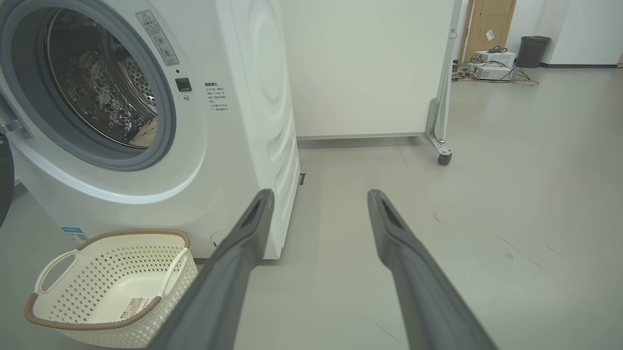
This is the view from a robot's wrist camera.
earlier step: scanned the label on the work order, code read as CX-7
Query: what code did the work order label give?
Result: CX-7
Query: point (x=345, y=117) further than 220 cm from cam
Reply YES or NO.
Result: NO
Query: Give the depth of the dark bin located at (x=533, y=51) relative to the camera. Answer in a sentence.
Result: The dark bin located at (x=533, y=51) has a depth from the camera of 226.0 cm.
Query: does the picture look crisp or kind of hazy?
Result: a bit hazy and washed out
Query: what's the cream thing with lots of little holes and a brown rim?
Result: it's a laundry basket.
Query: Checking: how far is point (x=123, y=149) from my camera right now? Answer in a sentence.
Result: The camera sees point (x=123, y=149) at a depth of 55.2 cm.
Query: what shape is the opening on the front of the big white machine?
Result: round
